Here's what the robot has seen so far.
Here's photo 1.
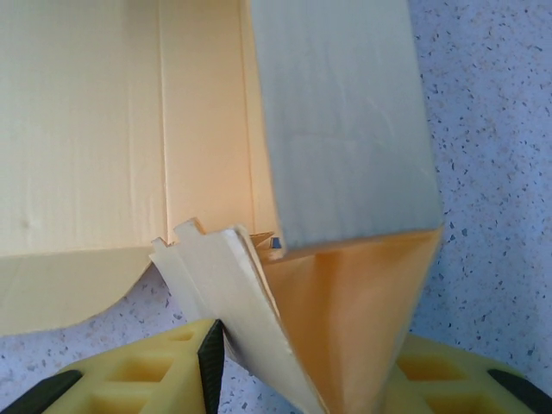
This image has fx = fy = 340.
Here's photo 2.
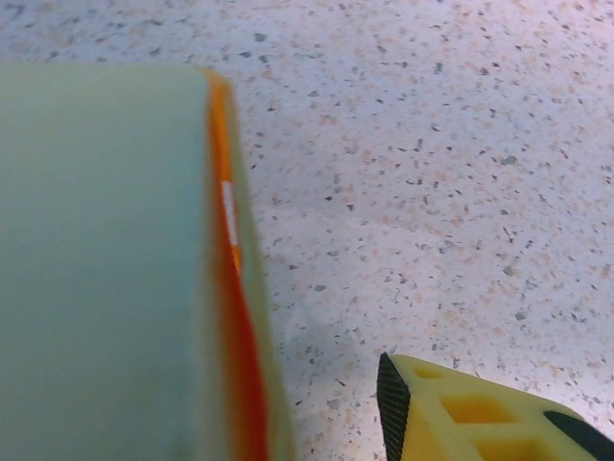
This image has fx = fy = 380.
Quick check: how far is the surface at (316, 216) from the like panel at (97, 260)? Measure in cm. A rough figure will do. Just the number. 7
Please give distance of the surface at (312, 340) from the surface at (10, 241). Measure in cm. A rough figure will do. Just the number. 10
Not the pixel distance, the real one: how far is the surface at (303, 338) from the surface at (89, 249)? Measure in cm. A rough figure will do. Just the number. 7
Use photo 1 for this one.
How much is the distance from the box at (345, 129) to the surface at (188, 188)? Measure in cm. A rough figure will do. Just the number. 11
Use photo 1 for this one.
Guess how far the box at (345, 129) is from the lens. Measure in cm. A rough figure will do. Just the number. 5
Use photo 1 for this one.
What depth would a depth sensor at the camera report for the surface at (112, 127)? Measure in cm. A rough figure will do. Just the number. 15
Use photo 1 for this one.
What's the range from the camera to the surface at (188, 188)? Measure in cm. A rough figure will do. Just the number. 15
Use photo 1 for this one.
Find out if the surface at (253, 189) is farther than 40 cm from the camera nope
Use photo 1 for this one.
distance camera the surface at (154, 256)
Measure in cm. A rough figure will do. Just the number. 13
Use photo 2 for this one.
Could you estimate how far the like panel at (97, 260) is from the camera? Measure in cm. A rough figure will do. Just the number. 11
